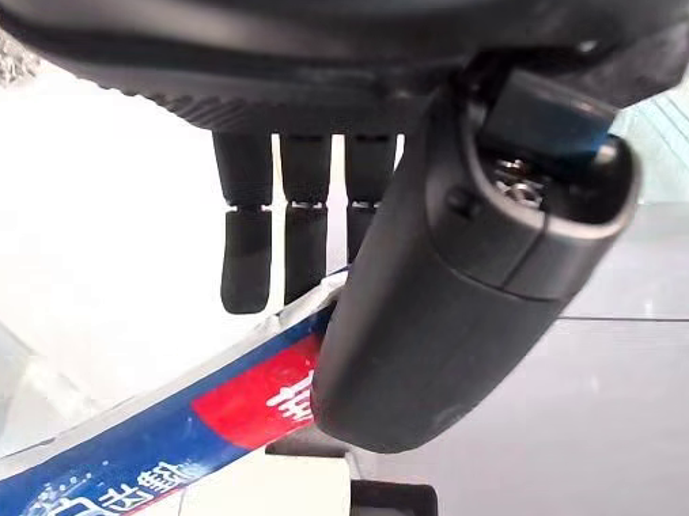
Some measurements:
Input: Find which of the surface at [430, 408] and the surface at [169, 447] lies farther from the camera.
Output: the surface at [169, 447]
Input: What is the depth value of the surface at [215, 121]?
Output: 7.7 centimetres
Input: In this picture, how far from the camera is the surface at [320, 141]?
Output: 13.6 centimetres
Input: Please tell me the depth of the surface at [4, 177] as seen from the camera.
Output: 33.1 centimetres
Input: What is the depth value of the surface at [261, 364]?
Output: 13.0 centimetres
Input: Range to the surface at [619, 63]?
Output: 4.7 centimetres
